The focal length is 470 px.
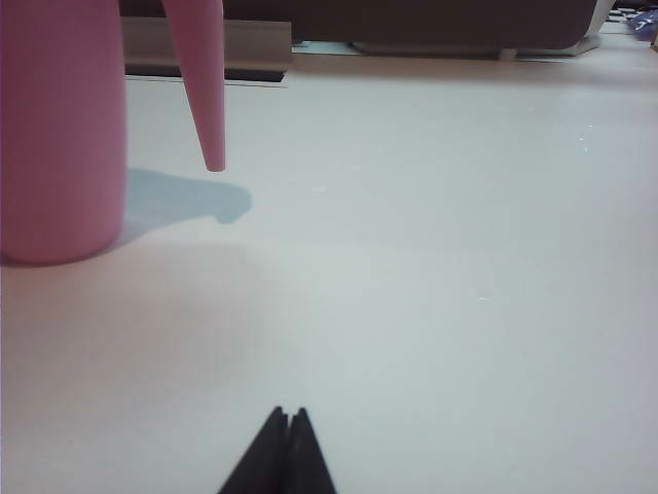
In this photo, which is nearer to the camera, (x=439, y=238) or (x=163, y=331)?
(x=163, y=331)

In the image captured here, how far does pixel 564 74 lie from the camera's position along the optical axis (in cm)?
66.6

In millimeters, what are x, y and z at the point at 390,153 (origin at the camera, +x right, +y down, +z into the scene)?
(55, -91, 463)

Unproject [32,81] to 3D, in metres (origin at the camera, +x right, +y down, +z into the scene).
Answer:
(-0.161, -0.087, 0.249)

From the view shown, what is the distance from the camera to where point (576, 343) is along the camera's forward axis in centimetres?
27.1

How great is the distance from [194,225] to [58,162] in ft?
0.338

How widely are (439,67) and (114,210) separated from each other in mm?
524

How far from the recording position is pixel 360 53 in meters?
0.739

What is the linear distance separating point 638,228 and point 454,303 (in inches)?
7.07

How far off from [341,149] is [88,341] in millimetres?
292

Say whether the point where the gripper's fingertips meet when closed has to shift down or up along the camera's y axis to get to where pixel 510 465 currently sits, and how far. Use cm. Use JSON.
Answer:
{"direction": "down", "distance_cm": 6.3}

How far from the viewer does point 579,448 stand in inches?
8.65

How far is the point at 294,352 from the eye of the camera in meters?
0.263

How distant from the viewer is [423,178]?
0.425 m

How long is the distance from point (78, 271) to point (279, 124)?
0.904 ft

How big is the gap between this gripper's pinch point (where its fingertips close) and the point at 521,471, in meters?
0.161

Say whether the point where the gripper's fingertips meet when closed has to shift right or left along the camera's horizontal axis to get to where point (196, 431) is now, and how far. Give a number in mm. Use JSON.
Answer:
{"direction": "left", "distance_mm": 57}

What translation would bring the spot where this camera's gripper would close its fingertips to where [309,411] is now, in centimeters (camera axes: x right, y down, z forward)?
(-0.3, 4.5, 13.8)

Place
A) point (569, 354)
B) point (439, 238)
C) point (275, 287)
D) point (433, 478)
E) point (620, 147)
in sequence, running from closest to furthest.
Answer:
point (433, 478), point (569, 354), point (275, 287), point (439, 238), point (620, 147)

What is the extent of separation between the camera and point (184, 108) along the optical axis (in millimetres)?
554

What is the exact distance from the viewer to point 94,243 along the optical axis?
1.095ft

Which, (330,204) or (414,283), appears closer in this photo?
(414,283)

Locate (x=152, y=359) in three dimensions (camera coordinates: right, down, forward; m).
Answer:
(-0.100, 0.063, 0.259)

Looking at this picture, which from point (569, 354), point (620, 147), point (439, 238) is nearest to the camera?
point (569, 354)

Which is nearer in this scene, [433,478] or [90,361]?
[433,478]

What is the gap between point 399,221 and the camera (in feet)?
1.207

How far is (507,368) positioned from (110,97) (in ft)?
0.927
